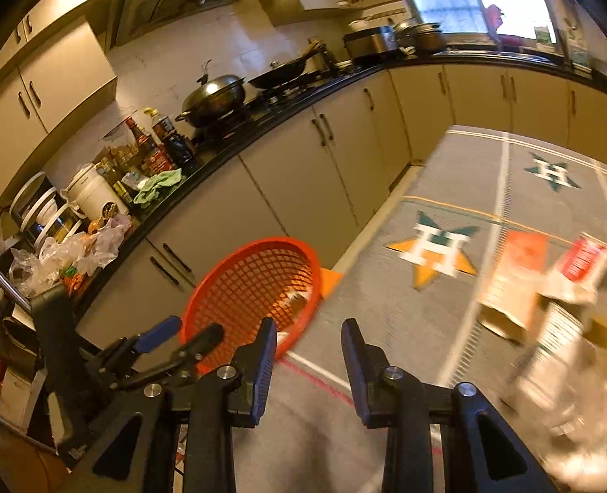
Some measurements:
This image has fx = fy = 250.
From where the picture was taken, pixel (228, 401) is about 0.065 metres away.
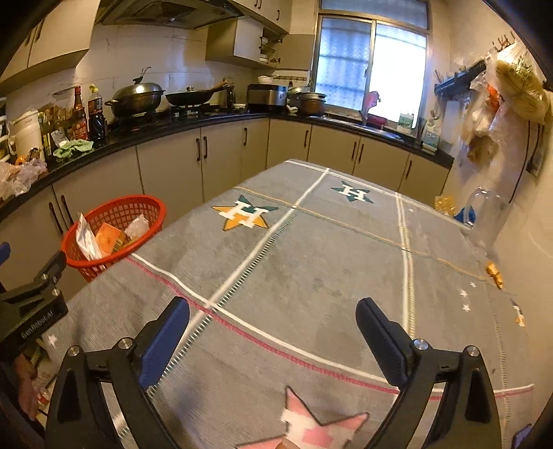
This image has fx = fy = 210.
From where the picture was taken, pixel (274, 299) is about 0.213 metres away.
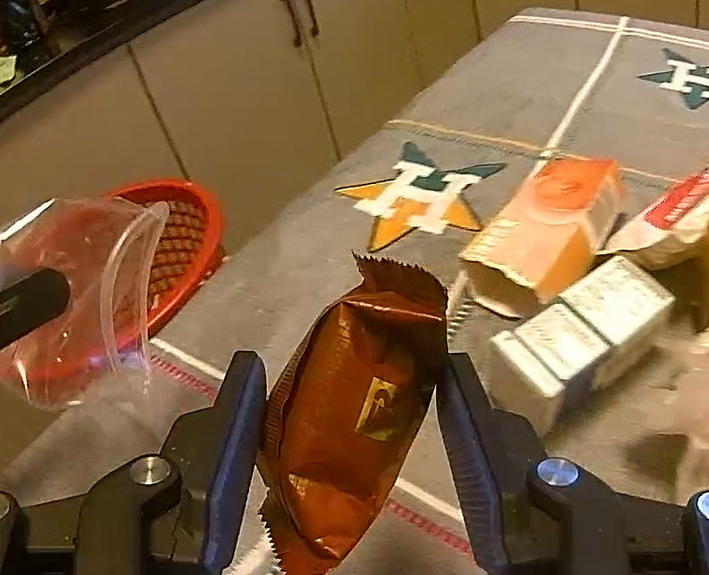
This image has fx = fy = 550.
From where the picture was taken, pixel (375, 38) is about 1.256 metres away.
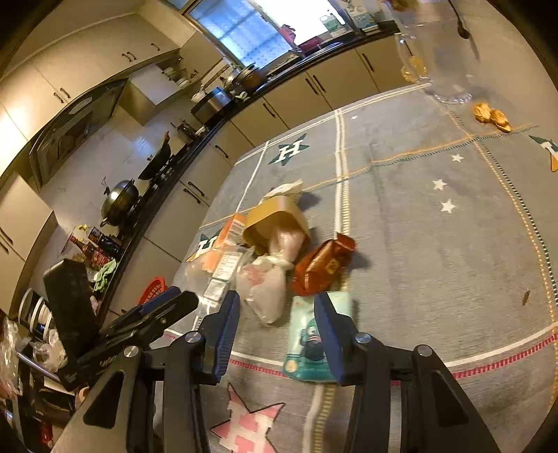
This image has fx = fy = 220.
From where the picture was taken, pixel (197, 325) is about 0.280 metres away.
